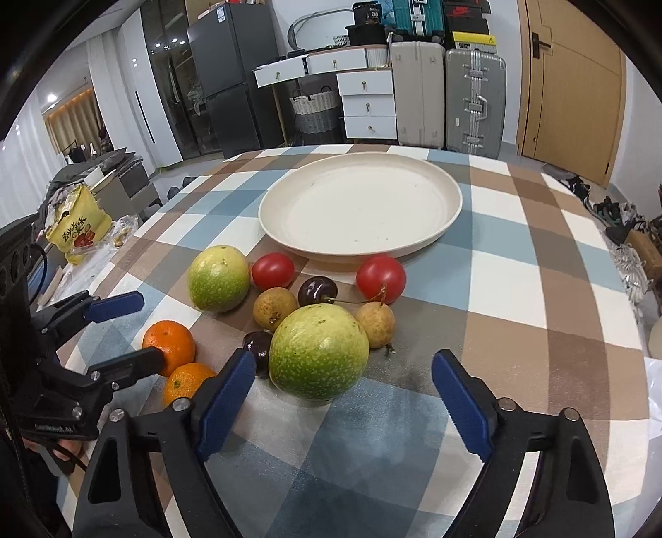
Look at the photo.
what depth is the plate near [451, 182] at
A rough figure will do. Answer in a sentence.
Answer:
The plate near [451, 182] is at a depth of 24 centimetres.
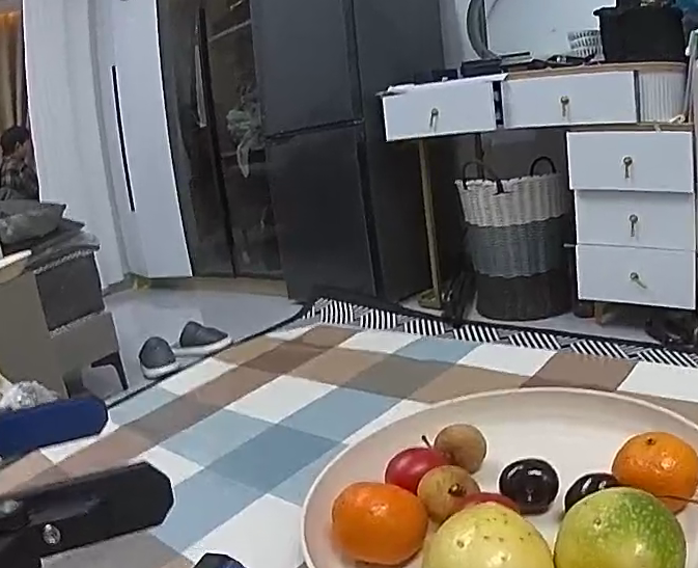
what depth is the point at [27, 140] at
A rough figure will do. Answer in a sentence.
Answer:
The point at [27, 140] is at a depth of 355 centimetres.
